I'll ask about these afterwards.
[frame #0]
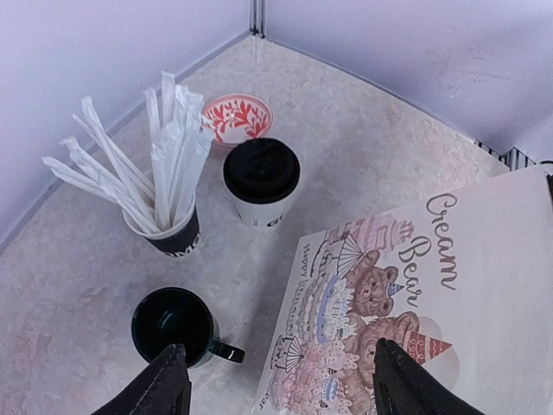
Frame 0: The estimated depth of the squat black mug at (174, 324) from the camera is 0.349 metres.
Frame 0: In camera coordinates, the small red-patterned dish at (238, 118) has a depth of 0.510 metres.
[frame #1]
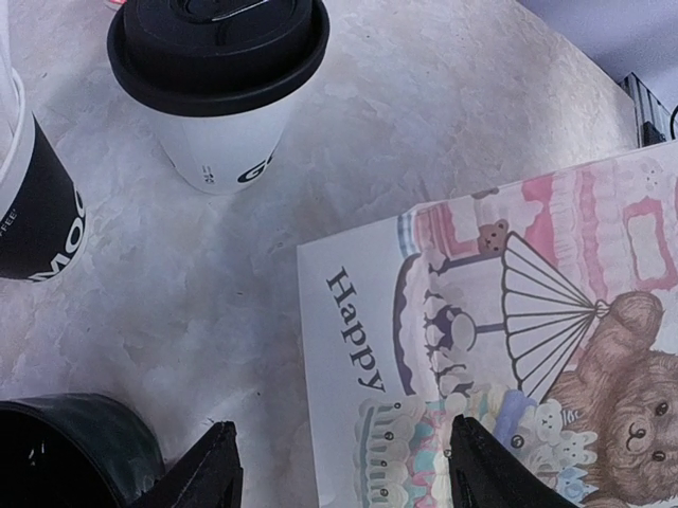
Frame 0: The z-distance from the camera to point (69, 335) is 0.336 metres.
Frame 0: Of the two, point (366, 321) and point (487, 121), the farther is point (487, 121).
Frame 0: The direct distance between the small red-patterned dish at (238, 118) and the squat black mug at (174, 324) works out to 0.347 metres.
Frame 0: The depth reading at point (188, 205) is 0.315 metres.
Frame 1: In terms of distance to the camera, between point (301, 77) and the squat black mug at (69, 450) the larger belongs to the squat black mug at (69, 450).
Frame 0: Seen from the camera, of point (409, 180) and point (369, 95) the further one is point (369, 95).
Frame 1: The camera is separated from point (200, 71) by 0.107 metres.
